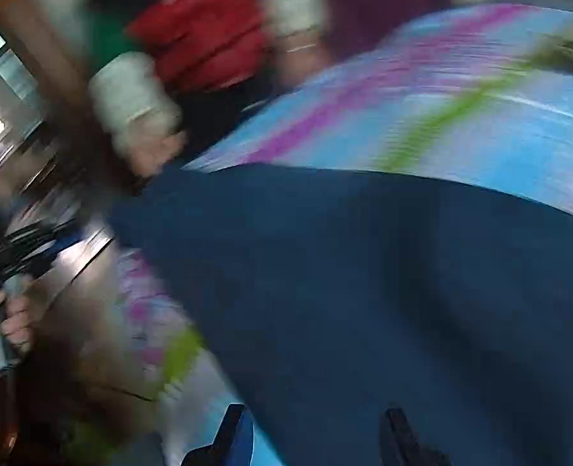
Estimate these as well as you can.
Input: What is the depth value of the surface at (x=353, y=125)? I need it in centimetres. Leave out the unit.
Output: 46.1
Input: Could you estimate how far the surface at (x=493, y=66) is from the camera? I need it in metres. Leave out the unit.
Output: 0.457
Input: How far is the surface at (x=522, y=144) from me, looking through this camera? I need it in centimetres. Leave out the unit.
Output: 31.6
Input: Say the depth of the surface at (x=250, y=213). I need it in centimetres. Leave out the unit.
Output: 40.0
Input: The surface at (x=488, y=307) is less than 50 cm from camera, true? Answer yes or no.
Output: Yes
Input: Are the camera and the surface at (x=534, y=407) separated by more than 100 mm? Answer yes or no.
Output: Yes
